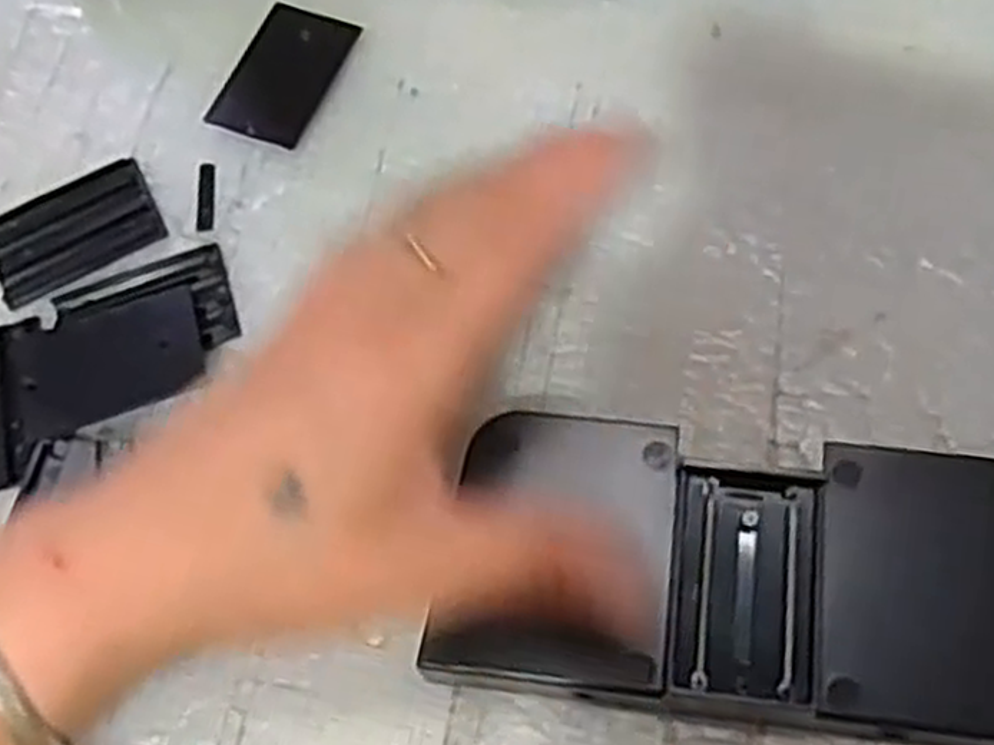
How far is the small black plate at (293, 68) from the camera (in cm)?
40.5
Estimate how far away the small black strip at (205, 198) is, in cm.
38.6
